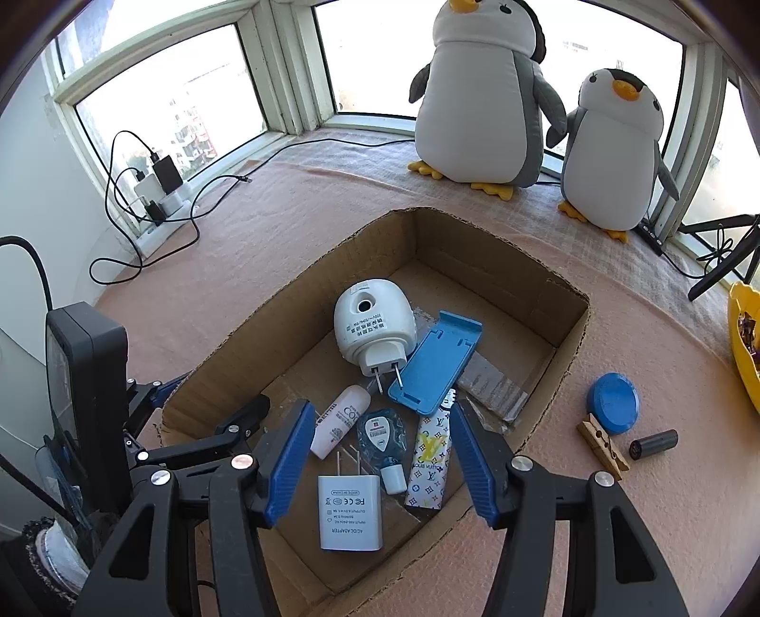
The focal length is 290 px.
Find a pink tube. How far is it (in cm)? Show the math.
Location: (340, 422)
Opposite edges: (326, 410), (350, 430)
Size in the image = sqrt((350 - 326)^2 + (430 - 410)^2) = 31 px
Physical size: about 2.0 cm
Depth = focal length * physical size / size in the image = 290 * 2.0 / 31 = 18.7 cm
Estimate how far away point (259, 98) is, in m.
0.46
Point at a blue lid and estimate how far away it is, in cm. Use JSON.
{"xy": [612, 403], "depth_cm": 16.5}
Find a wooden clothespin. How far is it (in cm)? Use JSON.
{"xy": [602, 446], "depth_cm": 15.2}
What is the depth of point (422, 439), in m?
0.17
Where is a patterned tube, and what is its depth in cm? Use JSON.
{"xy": [430, 463], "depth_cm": 16.4}
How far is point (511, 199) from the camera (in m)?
0.32
